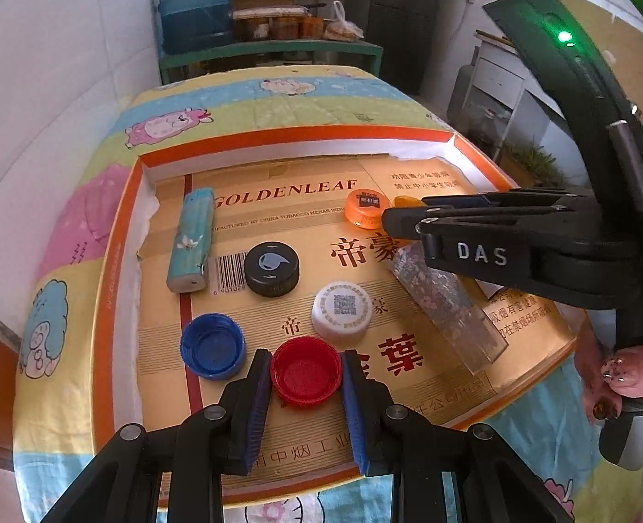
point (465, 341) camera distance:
12.8 cm
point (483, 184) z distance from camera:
23.4 cm
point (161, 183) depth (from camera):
20.4 cm
